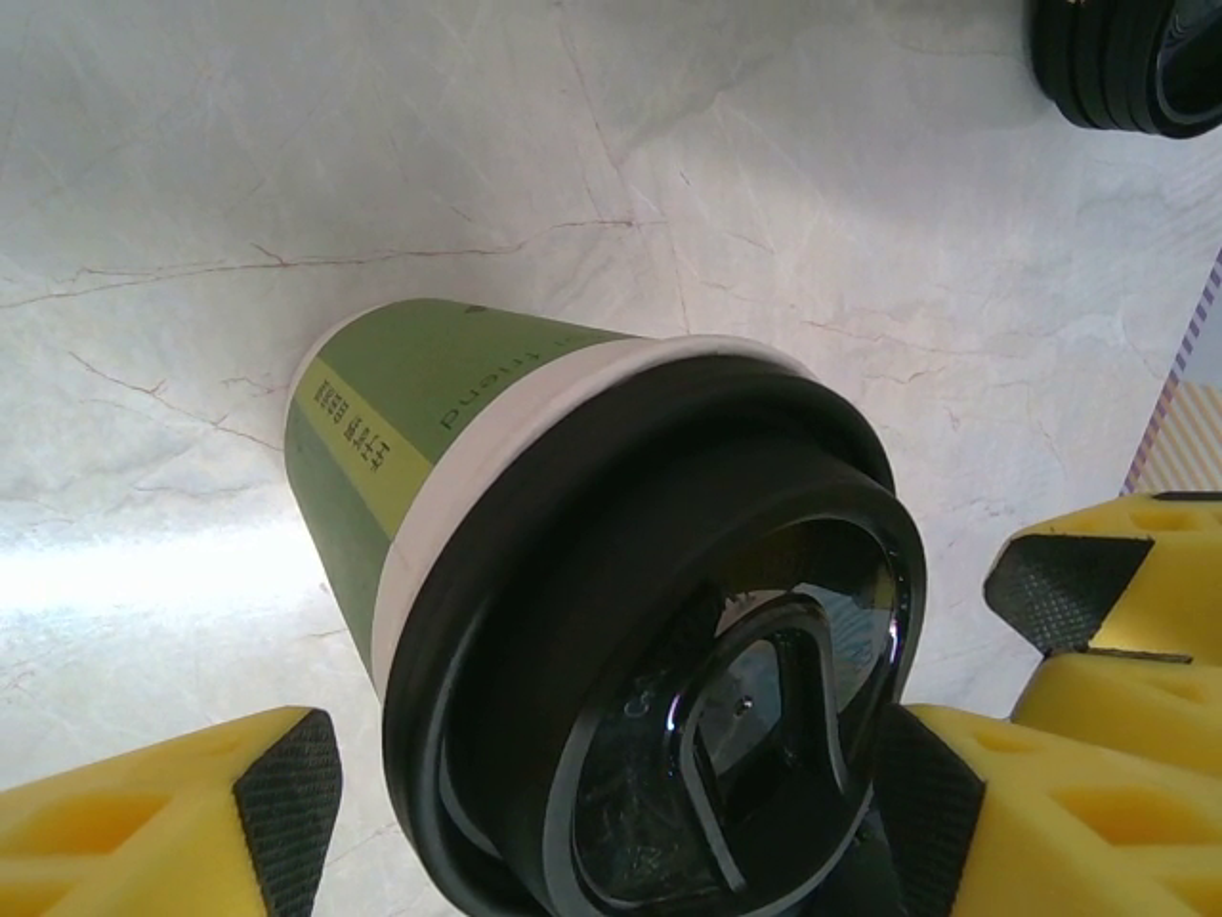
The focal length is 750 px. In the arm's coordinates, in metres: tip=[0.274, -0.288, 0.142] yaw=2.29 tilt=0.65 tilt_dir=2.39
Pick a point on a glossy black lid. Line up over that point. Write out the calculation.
Glossy black lid: pixel (667, 669)
Where the gripper would land: (606, 744)
Offset right in the image ≈ 0.005 m
Offset up in the image ≈ 0.013 m
Image right, in the arm's axes = (cos(yaw), sin(yaw)) = (cos(2.29), sin(2.29)) = (-0.659, 0.752)
Image up, in the arm's axes = (-sin(yaw), cos(yaw)) = (-0.752, -0.659)
Move = offset right * image right + offset up * image up = 0.005 * (-0.659, 0.752) + 0.013 * (-0.752, -0.659) = (-0.013, -0.005) m
New position = tip + move = (0.274, -0.288) + (-0.013, -0.005) = (0.261, -0.293) m
Distance to move = sqrt((-0.013)^2 + (-0.005)^2) = 0.014 m
Lined up before moving (within 0.02 m)? 0.014 < 0.02, so yes
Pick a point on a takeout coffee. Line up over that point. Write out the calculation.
Takeout coffee: pixel (375, 449)
Where the gripper would land: (606, 744)
Offset right in the image ≈ -0.007 m
Offset up in the image ≈ 0.026 m
Image right, in the arm's axes = (cos(yaw), sin(yaw)) = (cos(2.29), sin(2.29)) = (-0.659, 0.752)
Image up, in the arm's axes = (-sin(yaw), cos(yaw)) = (-0.752, -0.659)
Move = offset right * image right + offset up * image up = -0.007 * (-0.659, 0.752) + 0.026 * (-0.752, -0.659) = (-0.015, -0.022) m
New position = tip + move = (0.274, -0.288) + (-0.015, -0.022) = (0.259, -0.310) m
Distance to move = sqrt((-0.015)^2 + (-0.022)^2) = 0.027 m
Lined up before moving (within 0.02 m)? 0.027 >= 0.02, so no
